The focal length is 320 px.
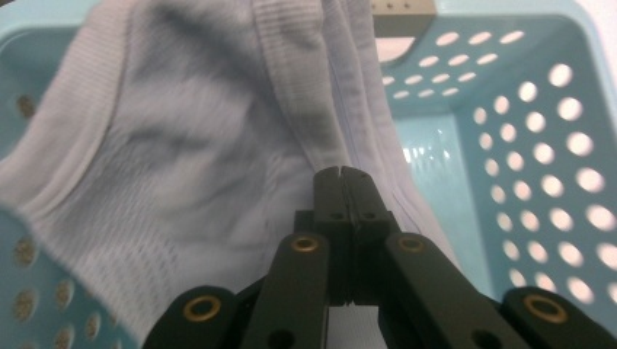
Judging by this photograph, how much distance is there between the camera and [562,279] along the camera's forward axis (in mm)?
138

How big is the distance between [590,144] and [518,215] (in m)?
0.048

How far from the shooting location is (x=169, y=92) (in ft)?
0.324

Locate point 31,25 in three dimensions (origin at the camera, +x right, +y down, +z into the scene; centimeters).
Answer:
(-8.2, -4.4, 9.3)

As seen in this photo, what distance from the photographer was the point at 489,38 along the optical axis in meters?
0.130

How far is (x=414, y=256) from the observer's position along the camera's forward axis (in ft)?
0.217

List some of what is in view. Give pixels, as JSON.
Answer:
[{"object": "pale grey knitted cloth garment", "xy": [181, 167]}]

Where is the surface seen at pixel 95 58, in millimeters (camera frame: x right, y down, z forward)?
(-61, -33, 89)

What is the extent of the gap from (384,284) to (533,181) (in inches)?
4.66

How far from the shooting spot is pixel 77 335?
0.357ft

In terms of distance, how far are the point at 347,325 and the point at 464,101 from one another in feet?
0.511

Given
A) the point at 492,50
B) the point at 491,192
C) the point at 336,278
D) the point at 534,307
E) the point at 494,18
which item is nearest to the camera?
the point at 534,307

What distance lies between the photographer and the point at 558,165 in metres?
0.136

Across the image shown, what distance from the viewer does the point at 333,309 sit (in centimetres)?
7.8

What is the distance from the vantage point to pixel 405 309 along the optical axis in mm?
61

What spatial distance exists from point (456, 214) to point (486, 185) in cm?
2.4

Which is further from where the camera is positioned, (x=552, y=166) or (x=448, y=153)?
(x=448, y=153)

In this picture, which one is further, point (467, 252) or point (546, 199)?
point (467, 252)
